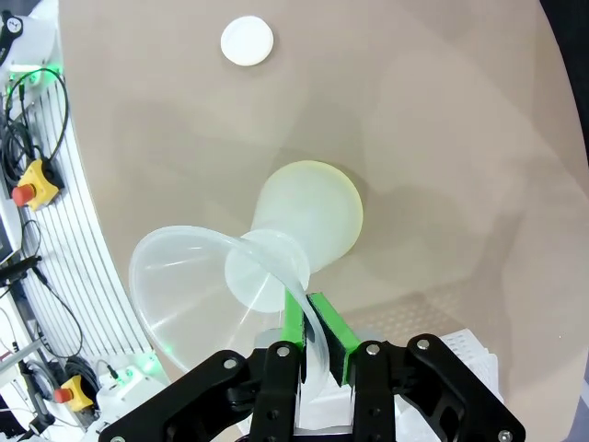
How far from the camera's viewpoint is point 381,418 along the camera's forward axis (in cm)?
7.3

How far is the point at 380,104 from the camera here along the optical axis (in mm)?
303

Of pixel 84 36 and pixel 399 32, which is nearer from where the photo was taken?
pixel 399 32

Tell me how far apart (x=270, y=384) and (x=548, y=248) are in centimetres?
36.3

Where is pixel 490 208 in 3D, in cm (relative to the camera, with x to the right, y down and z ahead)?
(20.0, -1.6, 30.5)

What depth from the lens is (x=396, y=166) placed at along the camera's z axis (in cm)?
31.4

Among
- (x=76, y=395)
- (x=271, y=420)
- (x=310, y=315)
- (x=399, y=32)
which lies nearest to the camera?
(x=271, y=420)

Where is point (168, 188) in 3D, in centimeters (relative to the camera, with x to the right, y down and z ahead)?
(-14.6, -4.1, 36.2)

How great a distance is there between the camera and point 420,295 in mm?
338

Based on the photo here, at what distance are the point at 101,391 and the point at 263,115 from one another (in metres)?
0.674

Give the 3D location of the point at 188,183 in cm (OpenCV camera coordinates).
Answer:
(-12.0, -4.5, 35.6)

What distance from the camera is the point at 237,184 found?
0.346m

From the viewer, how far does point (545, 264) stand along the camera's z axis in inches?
12.00

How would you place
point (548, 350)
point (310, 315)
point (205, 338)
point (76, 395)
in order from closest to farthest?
point (310, 315) → point (205, 338) → point (548, 350) → point (76, 395)

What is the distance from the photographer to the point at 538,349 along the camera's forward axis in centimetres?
32.6

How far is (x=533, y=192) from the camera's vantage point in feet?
0.958

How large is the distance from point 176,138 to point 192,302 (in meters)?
0.238

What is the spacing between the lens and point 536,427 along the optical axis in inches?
13.77

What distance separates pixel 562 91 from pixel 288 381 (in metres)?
0.391

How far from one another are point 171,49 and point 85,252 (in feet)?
1.517

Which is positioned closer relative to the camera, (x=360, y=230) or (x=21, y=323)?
(x=360, y=230)

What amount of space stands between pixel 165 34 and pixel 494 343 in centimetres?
53.2

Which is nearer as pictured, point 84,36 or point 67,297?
point 84,36
